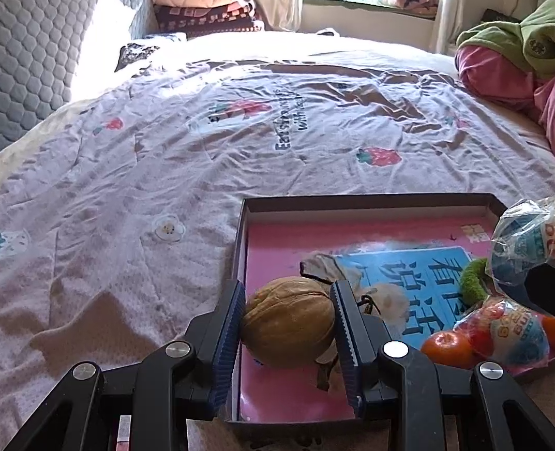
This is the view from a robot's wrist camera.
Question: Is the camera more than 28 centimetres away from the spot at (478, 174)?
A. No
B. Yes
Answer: B. Yes

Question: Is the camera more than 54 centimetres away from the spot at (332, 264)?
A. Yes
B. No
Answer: B. No

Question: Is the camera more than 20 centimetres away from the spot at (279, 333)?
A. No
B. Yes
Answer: A. No

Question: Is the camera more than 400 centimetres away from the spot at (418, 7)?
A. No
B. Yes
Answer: A. No

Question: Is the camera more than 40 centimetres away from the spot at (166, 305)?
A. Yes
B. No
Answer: B. No

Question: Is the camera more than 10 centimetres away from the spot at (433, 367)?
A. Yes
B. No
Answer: B. No

